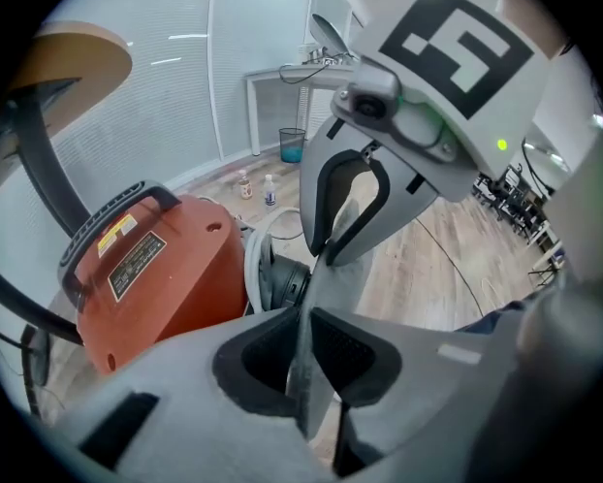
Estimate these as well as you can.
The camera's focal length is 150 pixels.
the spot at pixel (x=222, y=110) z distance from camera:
809 mm
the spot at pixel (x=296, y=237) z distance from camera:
678 mm
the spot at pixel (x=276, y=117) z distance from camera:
1262 mm
